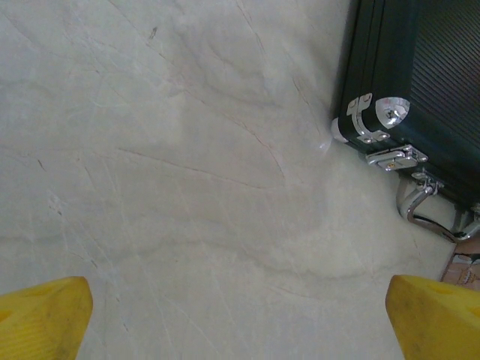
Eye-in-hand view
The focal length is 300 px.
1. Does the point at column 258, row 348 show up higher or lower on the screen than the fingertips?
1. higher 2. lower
2
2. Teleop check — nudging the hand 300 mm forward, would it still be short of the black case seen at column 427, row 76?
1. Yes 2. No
2
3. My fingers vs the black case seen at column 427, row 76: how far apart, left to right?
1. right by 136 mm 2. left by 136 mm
1
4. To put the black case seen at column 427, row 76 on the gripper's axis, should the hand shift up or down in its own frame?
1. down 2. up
2
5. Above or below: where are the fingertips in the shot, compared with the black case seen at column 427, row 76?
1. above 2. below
2
